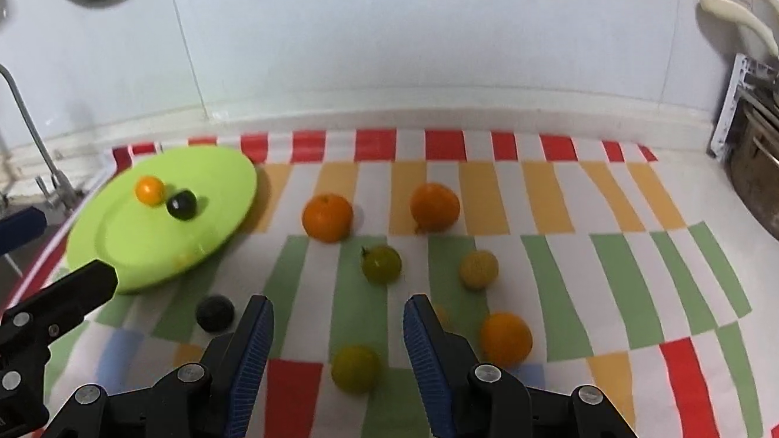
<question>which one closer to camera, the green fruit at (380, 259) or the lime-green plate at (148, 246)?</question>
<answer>green fruit</answer>
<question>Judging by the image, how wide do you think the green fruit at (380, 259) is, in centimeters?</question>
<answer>2.7</answer>
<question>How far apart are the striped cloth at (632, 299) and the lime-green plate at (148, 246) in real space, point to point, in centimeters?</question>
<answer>41.8</answer>
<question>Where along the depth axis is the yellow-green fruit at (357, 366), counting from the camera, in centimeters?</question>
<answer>18.7</answer>
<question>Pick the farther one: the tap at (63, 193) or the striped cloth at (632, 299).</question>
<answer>tap</answer>
